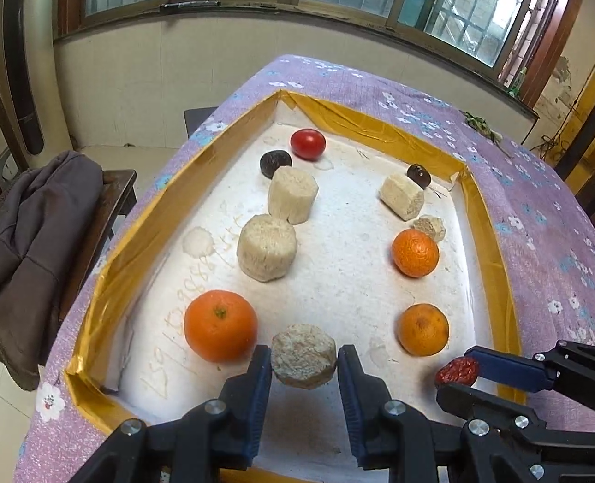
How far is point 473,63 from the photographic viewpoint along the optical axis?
102.6cm

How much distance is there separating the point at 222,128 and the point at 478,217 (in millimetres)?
272

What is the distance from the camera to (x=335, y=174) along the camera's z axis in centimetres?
25.6

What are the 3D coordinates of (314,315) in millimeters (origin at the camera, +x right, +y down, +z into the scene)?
(10, 42, 158)

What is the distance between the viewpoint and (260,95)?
36.7 cm

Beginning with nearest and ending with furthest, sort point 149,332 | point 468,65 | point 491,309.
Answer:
point 149,332 < point 491,309 < point 468,65

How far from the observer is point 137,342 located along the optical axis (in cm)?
12.2

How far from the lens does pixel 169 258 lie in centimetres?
15.9

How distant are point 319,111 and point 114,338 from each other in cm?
27.7

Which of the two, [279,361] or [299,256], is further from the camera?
[299,256]

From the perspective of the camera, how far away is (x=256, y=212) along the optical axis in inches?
7.91

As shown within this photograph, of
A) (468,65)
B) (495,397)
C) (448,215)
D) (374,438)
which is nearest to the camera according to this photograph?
(374,438)

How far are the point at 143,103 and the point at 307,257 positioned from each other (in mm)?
1602

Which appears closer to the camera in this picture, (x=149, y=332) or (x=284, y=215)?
(x=149, y=332)

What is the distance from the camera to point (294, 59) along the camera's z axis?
0.558 m

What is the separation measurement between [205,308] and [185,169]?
0.085 metres

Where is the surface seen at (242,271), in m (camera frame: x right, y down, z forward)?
(-0.033, 0.018, 0.166)

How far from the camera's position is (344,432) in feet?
0.381

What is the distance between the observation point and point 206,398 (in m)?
0.114

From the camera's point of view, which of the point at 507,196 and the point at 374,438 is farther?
the point at 507,196

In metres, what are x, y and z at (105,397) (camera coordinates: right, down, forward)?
(-0.081, 0.061, 0.084)

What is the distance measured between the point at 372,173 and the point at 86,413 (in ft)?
0.945

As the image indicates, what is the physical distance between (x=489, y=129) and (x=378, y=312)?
0.635 meters
